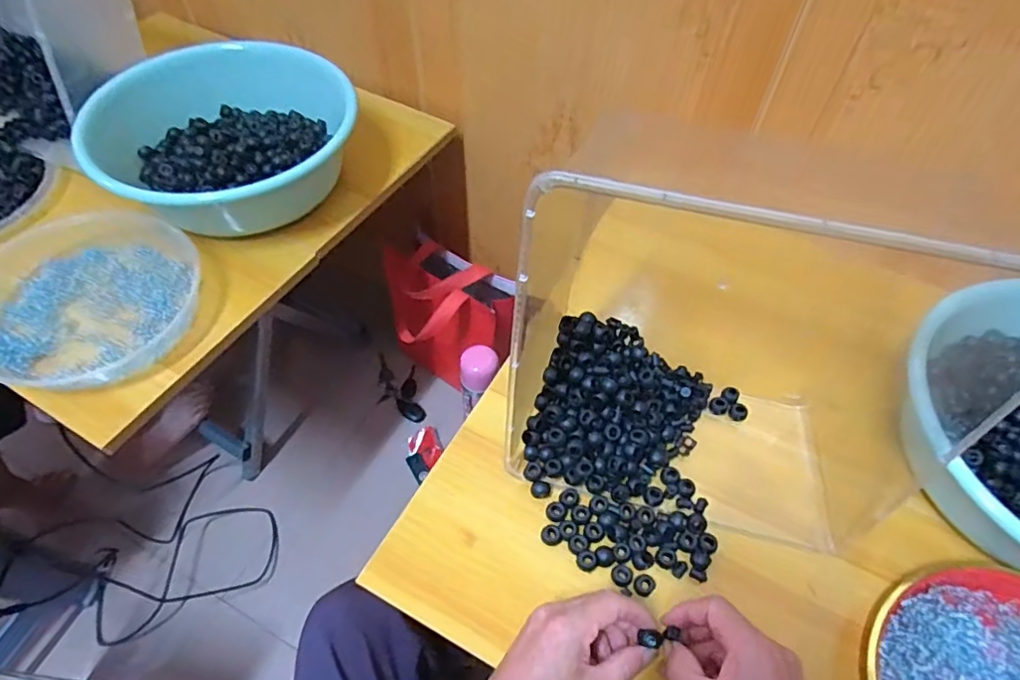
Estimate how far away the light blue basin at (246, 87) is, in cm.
67.6
